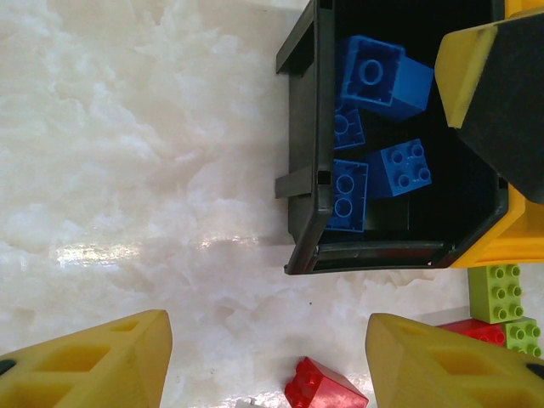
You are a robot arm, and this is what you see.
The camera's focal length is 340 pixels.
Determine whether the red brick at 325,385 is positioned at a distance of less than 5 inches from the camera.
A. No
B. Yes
A
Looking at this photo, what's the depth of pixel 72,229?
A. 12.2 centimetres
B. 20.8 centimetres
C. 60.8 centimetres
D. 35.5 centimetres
B
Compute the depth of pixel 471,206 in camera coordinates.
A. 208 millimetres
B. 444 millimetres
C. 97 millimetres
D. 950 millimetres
A
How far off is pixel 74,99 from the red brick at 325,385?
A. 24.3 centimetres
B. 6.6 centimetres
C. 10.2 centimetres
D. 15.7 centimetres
A
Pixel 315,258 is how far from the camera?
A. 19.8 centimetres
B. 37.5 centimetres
A
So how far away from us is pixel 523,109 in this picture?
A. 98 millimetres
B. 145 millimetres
A
